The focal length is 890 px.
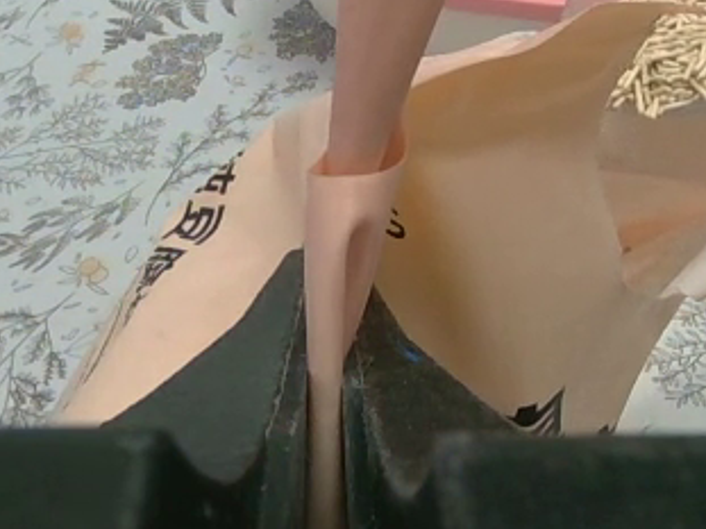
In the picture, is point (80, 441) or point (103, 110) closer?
point (80, 441)

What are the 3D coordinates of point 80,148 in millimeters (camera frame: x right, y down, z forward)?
(-150, -64, 484)

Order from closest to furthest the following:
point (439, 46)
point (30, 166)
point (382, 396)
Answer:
point (382, 396) → point (439, 46) → point (30, 166)

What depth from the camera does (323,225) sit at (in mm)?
101

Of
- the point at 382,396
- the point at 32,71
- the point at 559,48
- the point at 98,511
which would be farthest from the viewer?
the point at 32,71

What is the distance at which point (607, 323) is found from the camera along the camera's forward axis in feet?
0.528

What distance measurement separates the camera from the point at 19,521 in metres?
0.033

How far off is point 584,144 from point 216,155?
0.345 m

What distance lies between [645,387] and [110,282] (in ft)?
0.803

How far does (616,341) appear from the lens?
0.552 ft

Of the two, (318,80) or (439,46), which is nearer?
(439,46)

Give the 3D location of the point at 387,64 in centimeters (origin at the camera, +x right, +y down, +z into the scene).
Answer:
(0.4, -2.1, 9.3)

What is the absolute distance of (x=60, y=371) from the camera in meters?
0.401

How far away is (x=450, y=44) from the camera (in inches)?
17.37

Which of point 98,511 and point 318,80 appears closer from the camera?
point 98,511

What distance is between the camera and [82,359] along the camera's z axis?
1.322 ft

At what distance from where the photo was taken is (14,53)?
543 mm

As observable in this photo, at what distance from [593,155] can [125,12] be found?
47.1 centimetres

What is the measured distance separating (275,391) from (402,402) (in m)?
0.013

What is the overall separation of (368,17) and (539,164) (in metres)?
0.058

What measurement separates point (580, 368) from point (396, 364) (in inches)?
2.78

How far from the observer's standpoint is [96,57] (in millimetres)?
530

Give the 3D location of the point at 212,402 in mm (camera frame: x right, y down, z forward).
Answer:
(-14, 13, 87)
